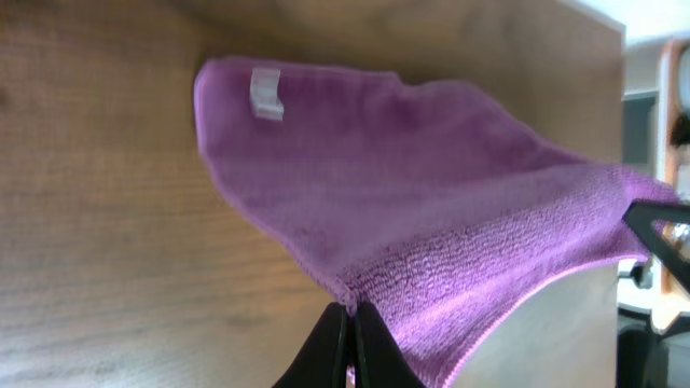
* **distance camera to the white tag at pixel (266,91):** 10.1 in
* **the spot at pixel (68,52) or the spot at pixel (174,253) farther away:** the spot at pixel (174,253)
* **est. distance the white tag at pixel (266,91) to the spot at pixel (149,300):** 6.5 in
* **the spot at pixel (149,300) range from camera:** 8.9 in
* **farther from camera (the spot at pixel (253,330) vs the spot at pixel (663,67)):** the spot at pixel (663,67)
